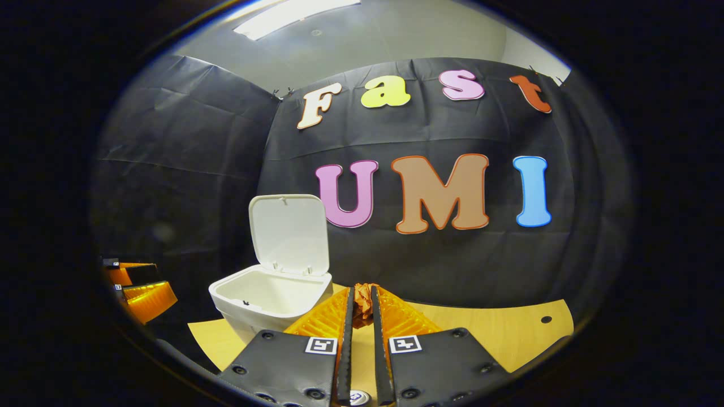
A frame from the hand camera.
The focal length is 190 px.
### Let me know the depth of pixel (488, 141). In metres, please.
Approx. 0.48 m.

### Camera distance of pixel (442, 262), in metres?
Approx. 0.61 m.

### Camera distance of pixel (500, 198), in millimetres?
Approx. 489 mm.

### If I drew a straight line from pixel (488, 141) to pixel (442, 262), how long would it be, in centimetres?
Approx. 53 cm.

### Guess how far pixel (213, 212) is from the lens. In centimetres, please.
Approx. 84 cm.

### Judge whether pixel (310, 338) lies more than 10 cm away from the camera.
No.

